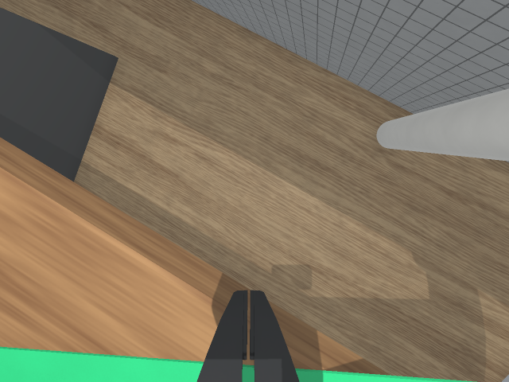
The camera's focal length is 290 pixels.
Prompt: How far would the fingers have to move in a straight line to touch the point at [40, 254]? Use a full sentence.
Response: Measured from the fingertips, the point at [40, 254] is 111 mm away.

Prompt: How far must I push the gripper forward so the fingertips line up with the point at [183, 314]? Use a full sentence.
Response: The fingertips would draw even with the point at [183, 314] after a forward move of 6 mm.

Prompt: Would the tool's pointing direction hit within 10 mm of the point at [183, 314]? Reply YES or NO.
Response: NO.

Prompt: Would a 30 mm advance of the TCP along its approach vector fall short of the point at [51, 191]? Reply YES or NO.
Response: YES.

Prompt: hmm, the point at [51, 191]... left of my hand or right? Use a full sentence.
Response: The point at [51, 191] lies to the gripper's left.

